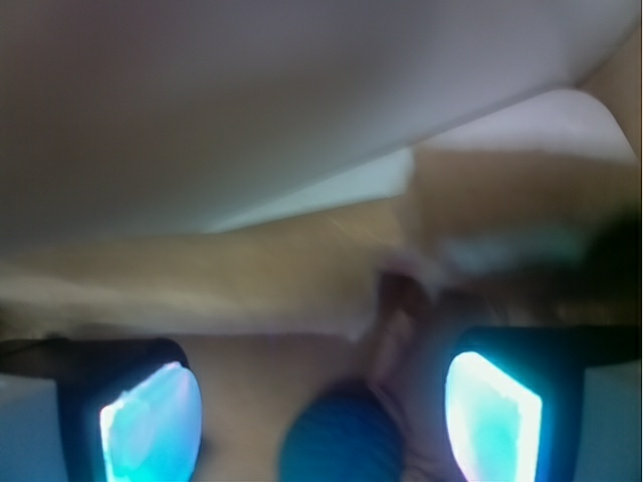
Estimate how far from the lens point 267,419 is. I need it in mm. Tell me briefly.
Looking through the camera, point 267,419 is about 121 mm away.
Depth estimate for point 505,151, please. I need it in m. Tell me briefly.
From the lens, point 505,151 is about 0.112 m away.
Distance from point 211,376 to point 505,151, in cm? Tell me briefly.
The distance separating point 505,151 and point 211,376 is roughly 13.5 cm.
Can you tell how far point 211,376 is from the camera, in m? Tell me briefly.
The depth of point 211,376 is 0.125 m.
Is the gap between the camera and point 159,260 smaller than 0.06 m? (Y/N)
N
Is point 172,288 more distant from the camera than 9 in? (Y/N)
N
